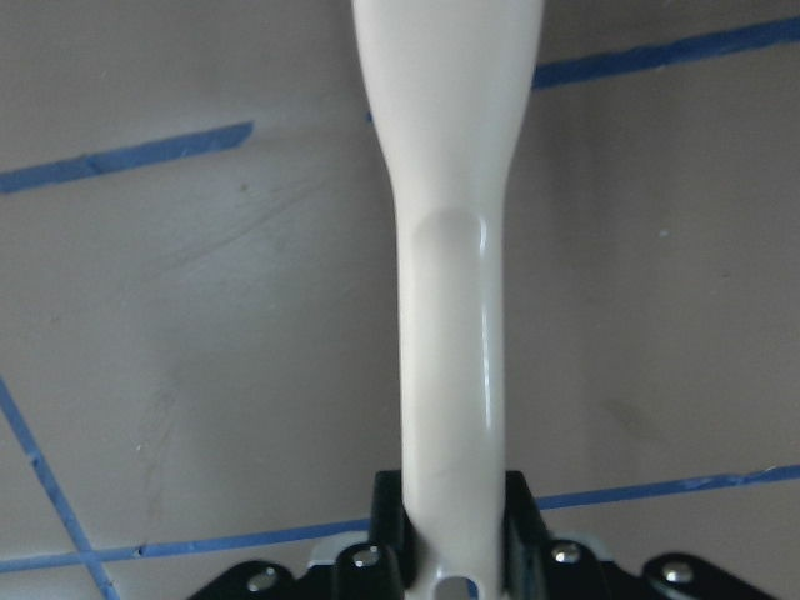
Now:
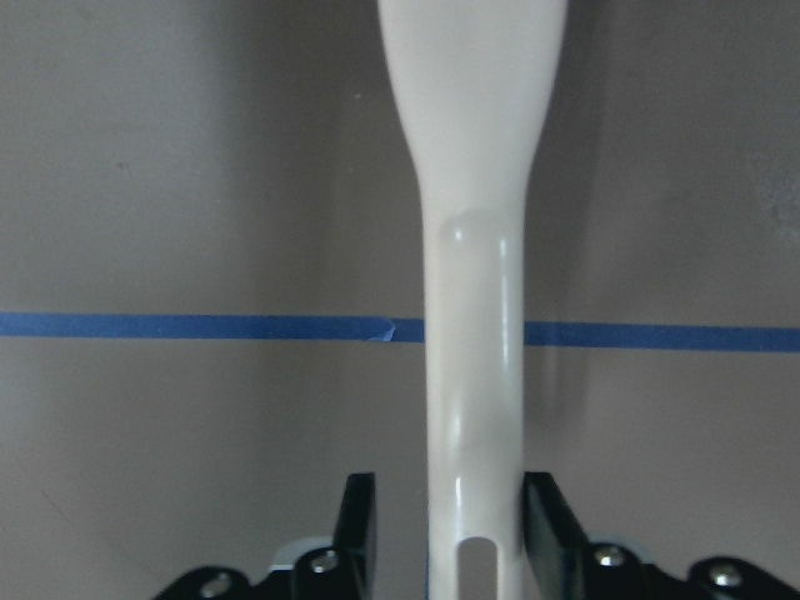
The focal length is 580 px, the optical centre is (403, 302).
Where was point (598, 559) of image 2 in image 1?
on the gripper
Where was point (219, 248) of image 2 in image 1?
[317, 492]
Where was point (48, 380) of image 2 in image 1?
hidden
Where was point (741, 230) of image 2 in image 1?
[612, 439]
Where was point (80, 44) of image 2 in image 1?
[233, 409]
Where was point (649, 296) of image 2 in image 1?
[570, 480]
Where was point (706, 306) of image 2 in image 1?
[606, 480]
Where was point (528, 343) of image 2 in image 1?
[506, 514]
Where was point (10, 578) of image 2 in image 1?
out of view
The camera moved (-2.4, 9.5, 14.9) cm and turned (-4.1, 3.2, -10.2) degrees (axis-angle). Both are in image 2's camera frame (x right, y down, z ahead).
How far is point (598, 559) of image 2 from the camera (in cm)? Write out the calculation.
Same point in image 1: it moves with the camera, so can't triangulate
Estimated depth ≈ 11.0 cm
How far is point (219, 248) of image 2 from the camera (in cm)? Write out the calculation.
Same point in image 1: (317, 492)
Lens distortion: small
Corrected for the turn = (317, 492) rotated by (4.1, -3.2, 10.2) degrees = (257, 428)
Shift in y = 428 - 248 = 180 px
Pixels from centre = 428 - 302 = 126 px
Depth = (focal length * move down - pixels from centre * move ahead) / shift = (580 * 9.5 - 126 * 14.9) / 180 = (5510 - 1877.4) / 180 = 3632.6 / 180 = 20.2 cm
